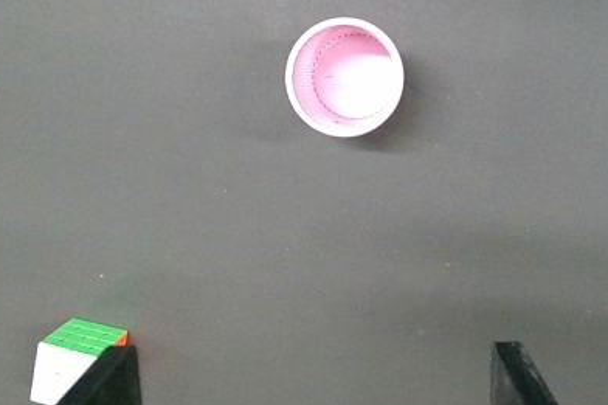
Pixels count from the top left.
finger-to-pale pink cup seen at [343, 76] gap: 39.4 cm
